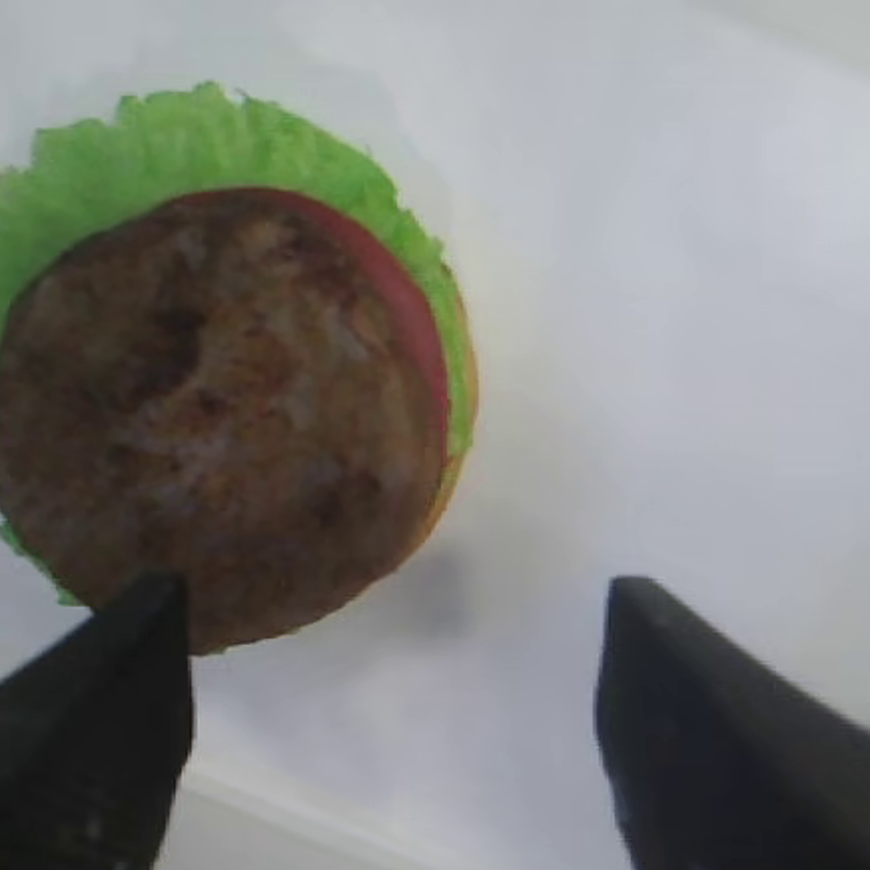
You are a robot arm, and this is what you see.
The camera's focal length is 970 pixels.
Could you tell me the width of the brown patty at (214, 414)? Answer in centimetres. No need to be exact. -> 9 cm
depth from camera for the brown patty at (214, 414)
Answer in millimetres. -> 189 mm
